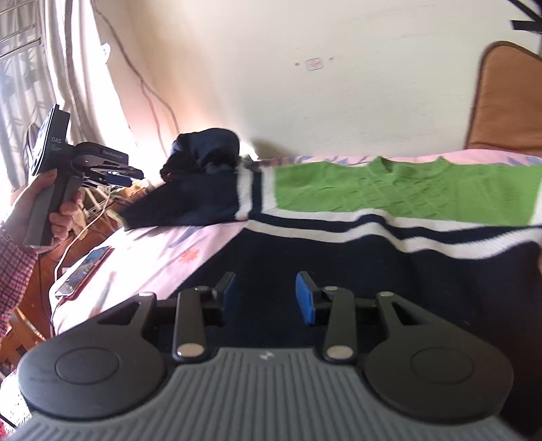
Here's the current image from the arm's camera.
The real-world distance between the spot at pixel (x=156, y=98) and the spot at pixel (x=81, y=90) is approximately 32.9 centimeters.
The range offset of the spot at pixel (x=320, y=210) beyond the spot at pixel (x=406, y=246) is 10.5 centimeters.
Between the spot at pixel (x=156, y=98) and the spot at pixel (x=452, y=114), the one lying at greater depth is the spot at pixel (x=156, y=98).
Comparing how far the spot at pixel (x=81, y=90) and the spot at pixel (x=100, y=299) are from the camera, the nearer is the spot at pixel (x=100, y=299).
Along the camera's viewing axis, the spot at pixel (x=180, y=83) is 64.6 centimeters out.
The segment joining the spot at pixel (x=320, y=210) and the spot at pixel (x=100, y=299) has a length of 31.5 centimeters.
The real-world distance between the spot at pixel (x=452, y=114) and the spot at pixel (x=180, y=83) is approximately 71.0 centimeters.
